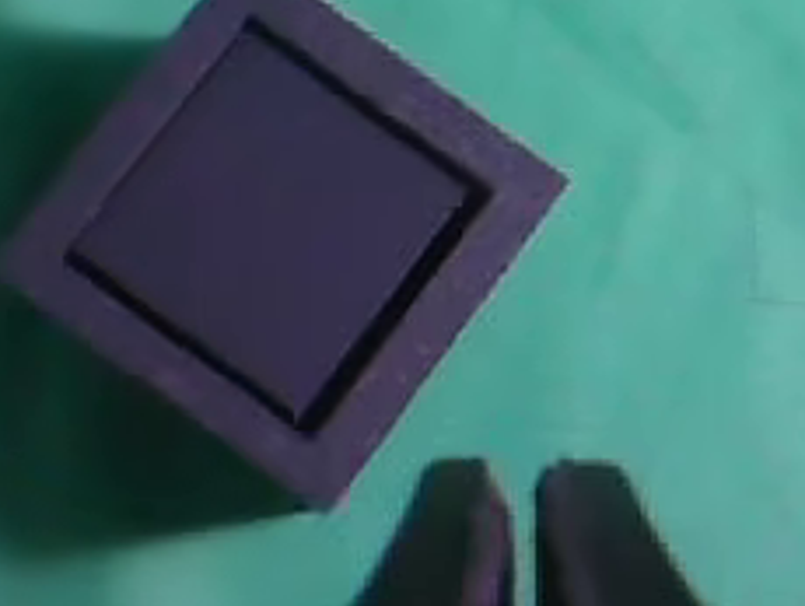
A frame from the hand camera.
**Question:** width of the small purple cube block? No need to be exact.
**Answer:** 81 millimetres

